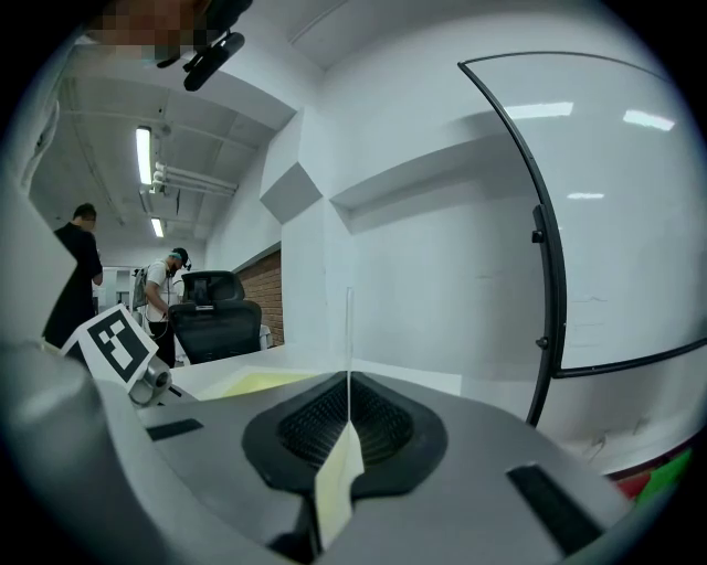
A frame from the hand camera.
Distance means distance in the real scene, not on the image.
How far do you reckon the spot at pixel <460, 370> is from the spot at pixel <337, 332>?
52.5 cm
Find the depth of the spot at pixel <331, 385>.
9.3 cm
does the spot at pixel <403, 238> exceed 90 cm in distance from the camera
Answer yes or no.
no
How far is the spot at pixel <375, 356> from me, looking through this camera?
76.1 cm
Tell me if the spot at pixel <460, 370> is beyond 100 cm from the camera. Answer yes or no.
no
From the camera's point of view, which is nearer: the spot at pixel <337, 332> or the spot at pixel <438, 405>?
the spot at pixel <438, 405>
